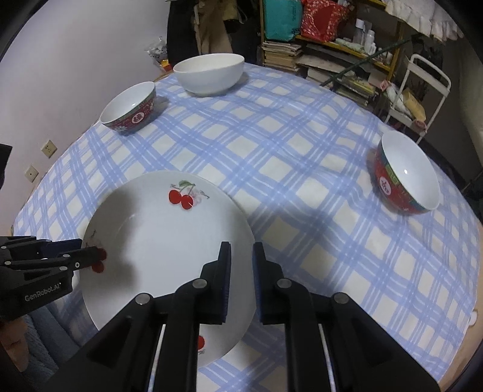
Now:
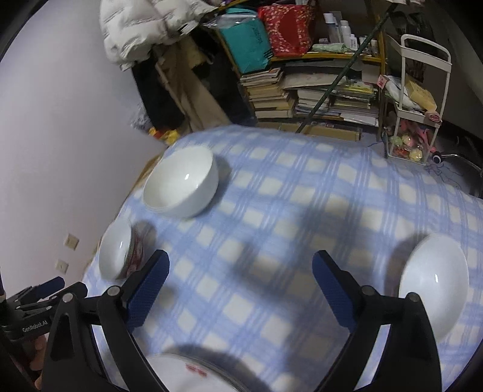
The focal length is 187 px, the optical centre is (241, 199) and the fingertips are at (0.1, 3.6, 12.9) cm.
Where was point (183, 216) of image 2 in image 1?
[200, 93]
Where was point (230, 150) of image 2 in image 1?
[250, 69]
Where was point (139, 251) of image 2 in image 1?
[152, 104]
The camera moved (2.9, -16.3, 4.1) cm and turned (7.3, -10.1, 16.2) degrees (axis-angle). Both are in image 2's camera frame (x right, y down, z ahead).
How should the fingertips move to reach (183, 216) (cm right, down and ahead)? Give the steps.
Same point in image 1: (200, 93)
Lens distortion: too large to triangulate
Depth by eye: about 26.3 cm
Right of the camera: about -8.5 cm
Down from the camera: about 2.5 cm
Offset = (right, down, depth) - fingertips = (-8.5, 2.5, 26.3) - (0.1, 3.6, 12.9) = (-8.6, -1.1, 13.4) cm
Between the fingers? no
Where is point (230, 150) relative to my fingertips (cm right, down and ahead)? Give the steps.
Same point in image 1: (250, 69)
Lens distortion: too large to triangulate
Depth by eye: about 34.7 cm
Right of the camera: about -2.0 cm
Down from the camera: about -9.4 cm
Offset = (right, down, depth) - fingertips = (-2.0, -9.4, 34.7) - (0.1, 3.6, 12.9) = (-2.1, -13.0, 21.8) cm
Between the fingers? no
